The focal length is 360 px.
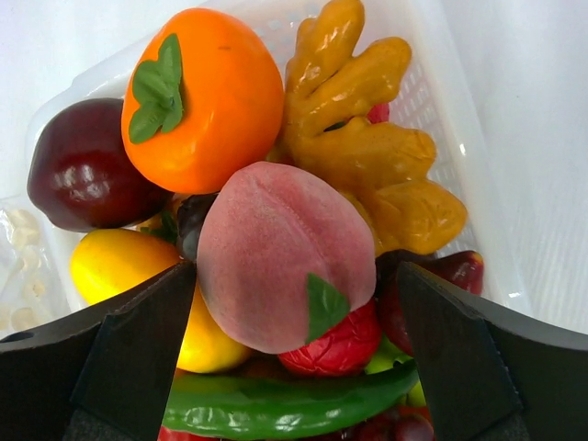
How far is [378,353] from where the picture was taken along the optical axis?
20.7 centimetres

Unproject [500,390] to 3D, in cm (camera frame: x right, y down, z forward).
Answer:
(4.2, 3.5, 7.4)

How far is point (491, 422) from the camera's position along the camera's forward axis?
0.078 meters

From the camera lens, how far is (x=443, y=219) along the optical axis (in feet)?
0.534

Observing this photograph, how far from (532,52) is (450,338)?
0.720ft

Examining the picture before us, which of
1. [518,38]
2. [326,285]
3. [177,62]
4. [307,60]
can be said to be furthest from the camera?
[518,38]

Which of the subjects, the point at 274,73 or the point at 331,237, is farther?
the point at 274,73

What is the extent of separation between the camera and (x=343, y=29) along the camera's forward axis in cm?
17.3

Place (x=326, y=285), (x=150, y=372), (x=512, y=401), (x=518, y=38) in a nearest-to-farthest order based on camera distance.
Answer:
(x=512, y=401) < (x=150, y=372) < (x=326, y=285) < (x=518, y=38)

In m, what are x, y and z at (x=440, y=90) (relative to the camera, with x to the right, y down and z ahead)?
(0.064, -0.060, 0.160)

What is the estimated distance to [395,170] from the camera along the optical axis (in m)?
0.168

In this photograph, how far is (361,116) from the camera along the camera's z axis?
180 mm

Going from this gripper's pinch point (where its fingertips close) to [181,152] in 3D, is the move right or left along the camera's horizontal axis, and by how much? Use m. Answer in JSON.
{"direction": "left", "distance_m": 0.048}

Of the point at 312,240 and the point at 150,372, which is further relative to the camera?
the point at 312,240

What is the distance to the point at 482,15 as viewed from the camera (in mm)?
233

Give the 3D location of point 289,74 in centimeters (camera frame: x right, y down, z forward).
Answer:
(-0.4, -7.8, 18.7)

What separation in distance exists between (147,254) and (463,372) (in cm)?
16.5

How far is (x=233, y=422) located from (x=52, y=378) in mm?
143

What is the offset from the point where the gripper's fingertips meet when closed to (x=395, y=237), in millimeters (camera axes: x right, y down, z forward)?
(49, -13, 24)

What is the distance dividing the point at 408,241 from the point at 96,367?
0.136 m

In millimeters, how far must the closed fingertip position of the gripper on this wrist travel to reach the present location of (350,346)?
63

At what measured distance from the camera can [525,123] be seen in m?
0.234

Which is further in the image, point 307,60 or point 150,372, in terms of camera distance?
point 307,60

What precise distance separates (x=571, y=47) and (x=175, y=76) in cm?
23.7

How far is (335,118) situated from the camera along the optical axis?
18.4cm

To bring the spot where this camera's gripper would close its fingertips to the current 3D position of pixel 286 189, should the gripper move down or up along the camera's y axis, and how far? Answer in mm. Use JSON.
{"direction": "up", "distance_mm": 33}

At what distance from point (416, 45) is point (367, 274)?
0.108 m
